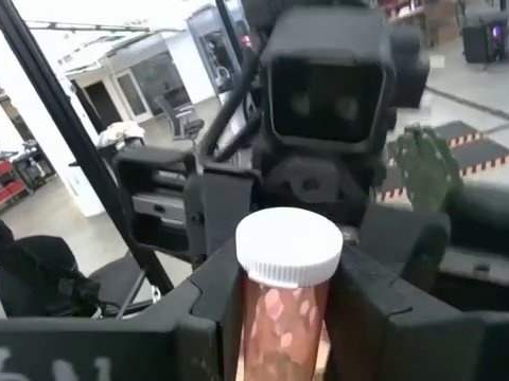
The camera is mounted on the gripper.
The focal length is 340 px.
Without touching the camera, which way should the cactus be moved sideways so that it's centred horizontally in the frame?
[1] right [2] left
2
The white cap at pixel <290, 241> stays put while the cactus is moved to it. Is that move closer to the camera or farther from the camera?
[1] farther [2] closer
2
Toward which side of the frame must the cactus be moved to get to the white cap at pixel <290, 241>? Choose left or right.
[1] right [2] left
2
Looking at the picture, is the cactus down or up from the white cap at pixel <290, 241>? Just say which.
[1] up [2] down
1
